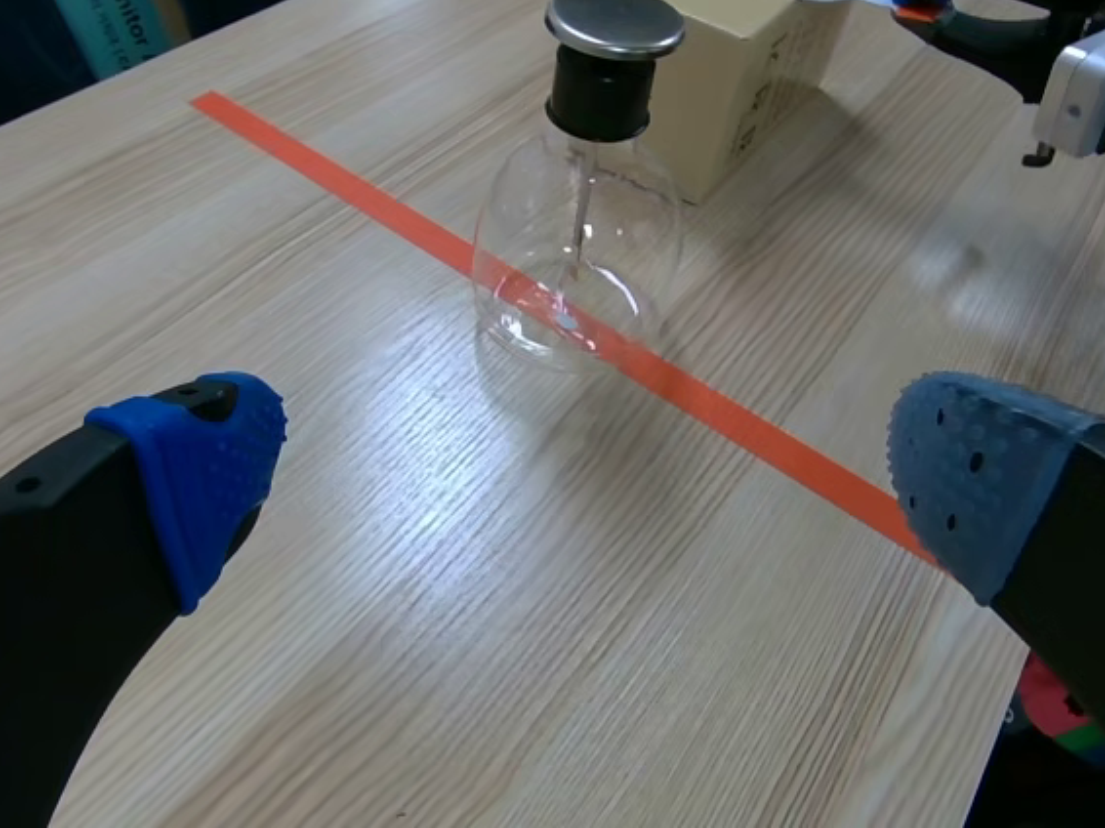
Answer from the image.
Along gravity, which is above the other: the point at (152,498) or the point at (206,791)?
The point at (152,498)

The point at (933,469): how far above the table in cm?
20.0 cm

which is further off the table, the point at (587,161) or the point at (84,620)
The point at (84,620)

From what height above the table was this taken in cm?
28.3 cm

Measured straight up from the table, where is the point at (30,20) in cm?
2.4 cm

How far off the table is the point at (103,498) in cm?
21.2 cm

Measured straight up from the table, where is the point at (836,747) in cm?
0.0 cm

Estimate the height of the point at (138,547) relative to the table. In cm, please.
20.3 cm

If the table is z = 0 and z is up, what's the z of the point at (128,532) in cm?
20.6 cm

